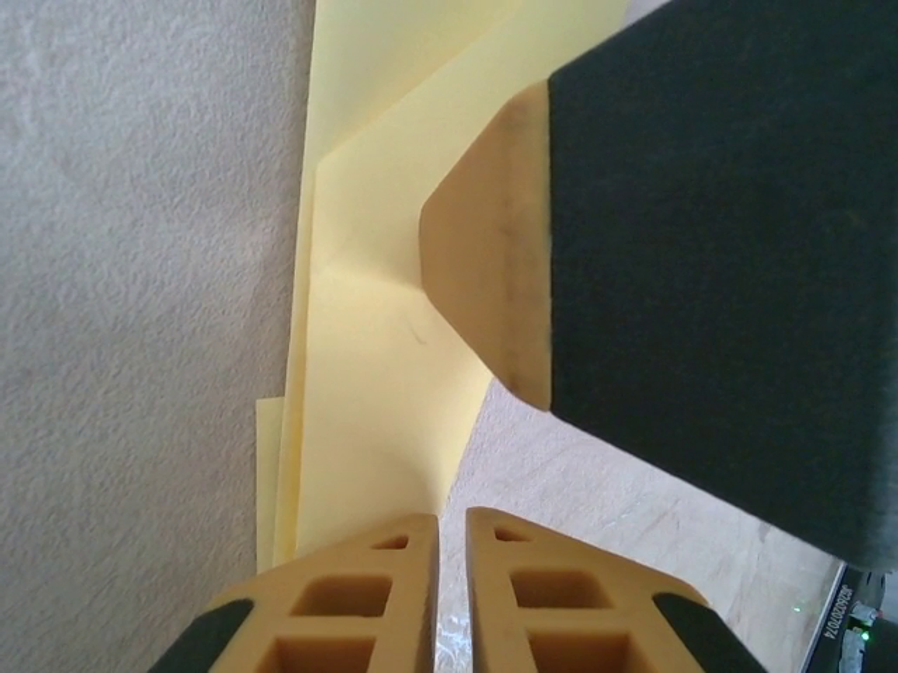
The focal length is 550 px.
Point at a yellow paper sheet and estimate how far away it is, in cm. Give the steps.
Position in the image: (394, 384)
Edge pixels: (296, 547), (485, 30)
Apparent size = √((485 - 296)² + (547 - 30)²) = 550 px
Actual size ≈ 11.1 cm
Distance from the camera = focal length × actual size / apparent size = 550 × 11.1 / 550 = 11.1 cm
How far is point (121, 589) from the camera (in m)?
0.08
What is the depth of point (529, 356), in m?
0.06
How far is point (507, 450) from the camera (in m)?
0.13
